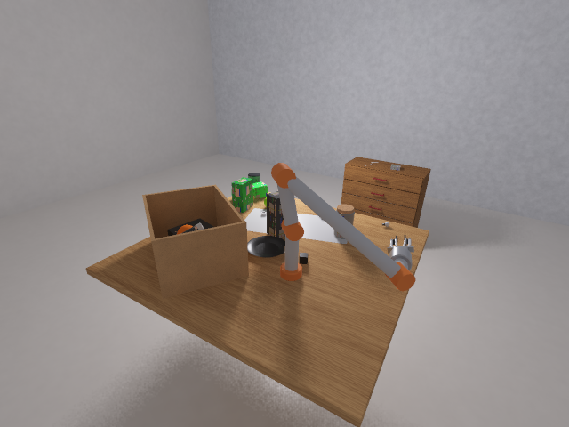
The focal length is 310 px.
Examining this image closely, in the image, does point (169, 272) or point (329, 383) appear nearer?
point (329, 383)

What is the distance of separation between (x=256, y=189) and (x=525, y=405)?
5.719ft

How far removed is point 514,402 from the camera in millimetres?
1533

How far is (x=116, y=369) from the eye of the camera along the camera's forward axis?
5.450 feet

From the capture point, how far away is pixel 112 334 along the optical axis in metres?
1.872

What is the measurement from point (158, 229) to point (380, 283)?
92.3 centimetres

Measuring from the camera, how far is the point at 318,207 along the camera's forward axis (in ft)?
3.089

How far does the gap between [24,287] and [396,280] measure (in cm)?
261.5

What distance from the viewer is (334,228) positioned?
3.115ft

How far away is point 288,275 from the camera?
1.097 m

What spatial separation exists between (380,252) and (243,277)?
19.43 inches

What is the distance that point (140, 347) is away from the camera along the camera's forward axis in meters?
1.794

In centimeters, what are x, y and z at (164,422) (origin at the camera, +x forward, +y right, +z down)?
(141.8, -55.3, 96.1)

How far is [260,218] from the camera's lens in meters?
1.564

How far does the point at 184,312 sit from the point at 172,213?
0.500 meters

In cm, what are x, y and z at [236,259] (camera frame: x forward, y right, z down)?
(108.3, -17.0, 16.0)

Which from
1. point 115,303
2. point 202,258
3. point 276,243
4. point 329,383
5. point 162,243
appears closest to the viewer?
point 329,383

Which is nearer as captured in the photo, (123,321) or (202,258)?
(202,258)

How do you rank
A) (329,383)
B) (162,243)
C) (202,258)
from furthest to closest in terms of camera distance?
(202,258) > (162,243) > (329,383)

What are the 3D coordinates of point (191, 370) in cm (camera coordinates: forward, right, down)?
(166.4, -50.0, 84.5)

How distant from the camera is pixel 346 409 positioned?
69.8 centimetres

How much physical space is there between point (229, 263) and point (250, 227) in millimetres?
413
